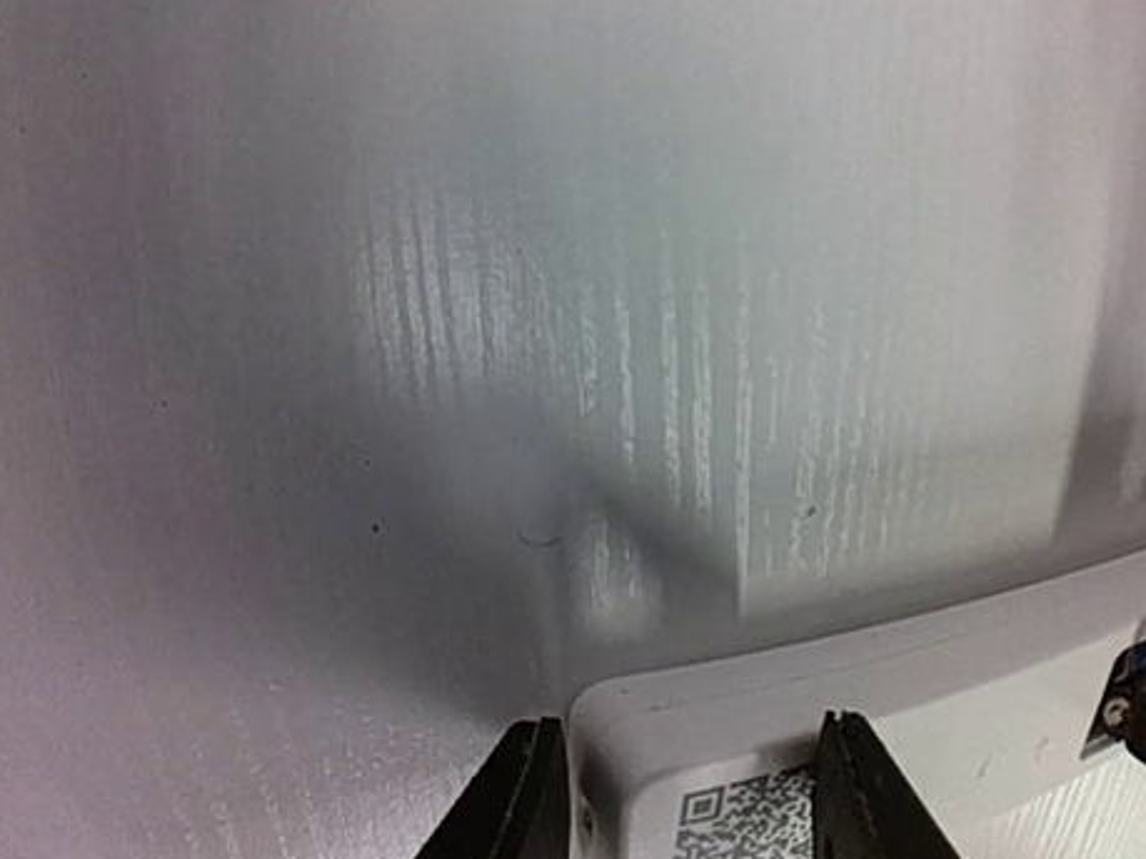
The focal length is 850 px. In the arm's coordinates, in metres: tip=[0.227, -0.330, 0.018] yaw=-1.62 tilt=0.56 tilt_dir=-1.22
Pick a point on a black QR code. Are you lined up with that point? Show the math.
Black QR code: pixel (745, 835)
Going straight down, the gripper lands at: (682, 762)
Gap right in the picture ≈ 0.006 m
Gap up in the picture ≈ -0.012 m
Picture right, in the arm's axes = (cos(yaw), sin(yaw)) = (cos(-1.62), sin(-1.62)) = (-0.049, -0.999)
Picture up, in the arm's axes = (-sin(yaw), cos(yaw)) = (0.999, -0.049)
Move = gap right · picture right + gap up · picture up = 0.006 · (-0.049, -0.999) + (-0.012) · (0.999, -0.049) = (-0.012, -0.005) m
Target = tip + move = (0.227, -0.330) + (-0.012, -0.005) = (0.215, -0.335) m
Length of the move = √((-0.012)² + (-0.005)²) = 0.013 m
Lined up (within 0.02 m)? 0.013 < 0.02, so yes
